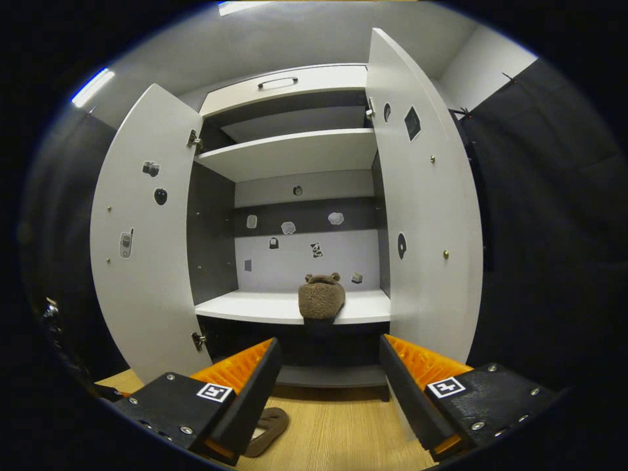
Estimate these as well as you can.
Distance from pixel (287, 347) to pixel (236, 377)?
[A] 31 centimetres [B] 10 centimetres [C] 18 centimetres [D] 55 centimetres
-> D
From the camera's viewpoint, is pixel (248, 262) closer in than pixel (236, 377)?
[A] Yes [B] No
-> B
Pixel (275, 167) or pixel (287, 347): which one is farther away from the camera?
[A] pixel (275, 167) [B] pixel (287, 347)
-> A
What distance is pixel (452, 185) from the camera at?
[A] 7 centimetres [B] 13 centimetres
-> B
